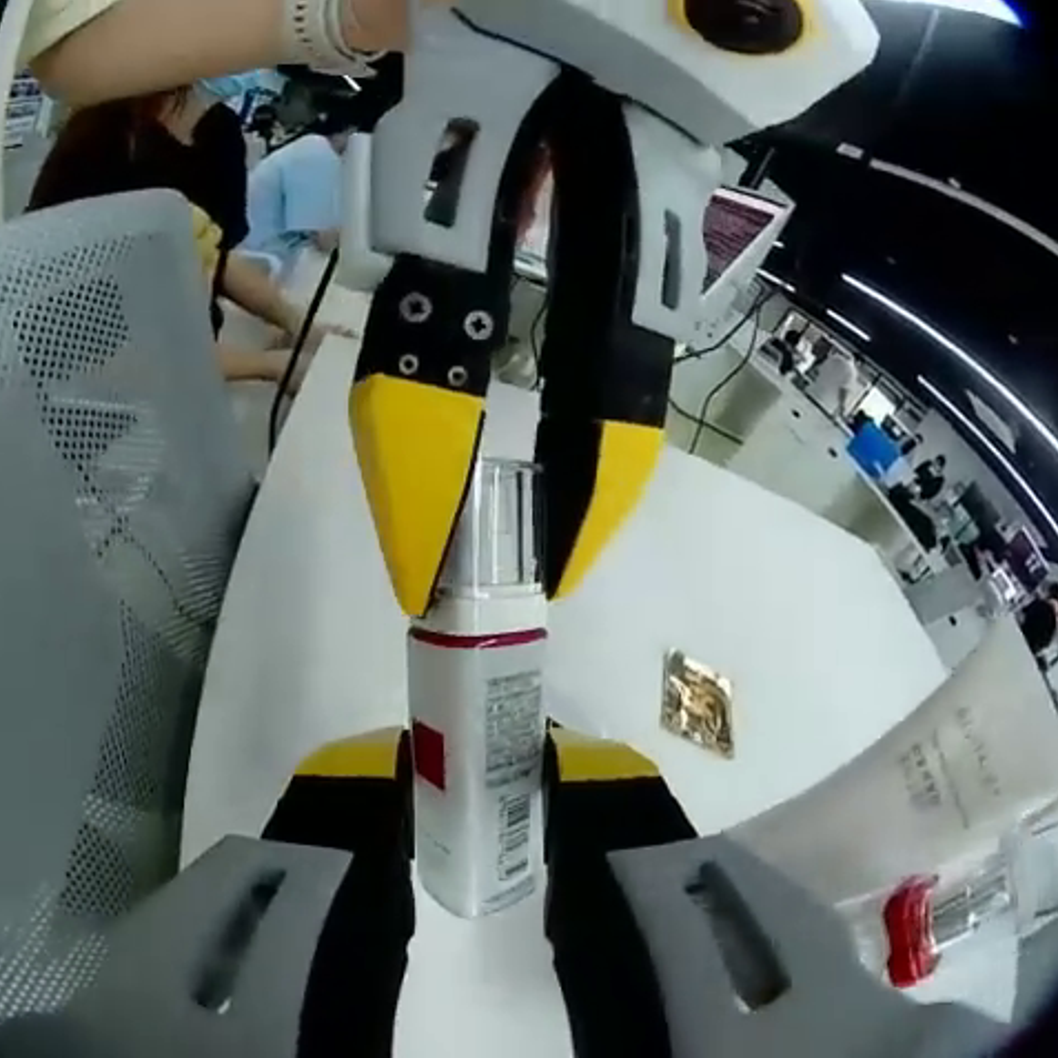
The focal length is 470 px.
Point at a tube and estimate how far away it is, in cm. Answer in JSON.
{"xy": [477, 646], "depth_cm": 9.9}
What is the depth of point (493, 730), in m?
0.100
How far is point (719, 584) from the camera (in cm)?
37.8
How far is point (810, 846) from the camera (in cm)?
9.4
